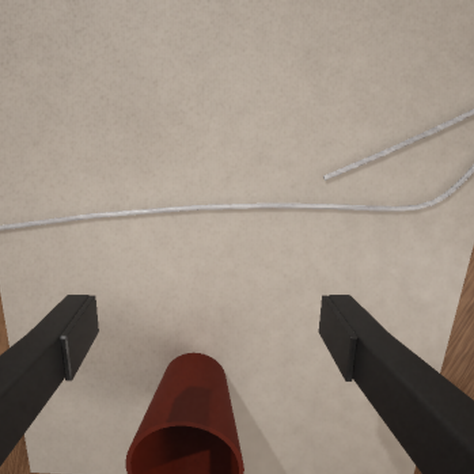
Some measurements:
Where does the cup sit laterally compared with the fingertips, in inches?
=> left by 0.6 inches
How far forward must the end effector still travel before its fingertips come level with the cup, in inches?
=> 3.0 inches
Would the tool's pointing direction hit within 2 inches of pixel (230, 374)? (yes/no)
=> no
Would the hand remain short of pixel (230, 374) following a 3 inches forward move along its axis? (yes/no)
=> yes
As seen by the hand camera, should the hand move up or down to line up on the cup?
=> down
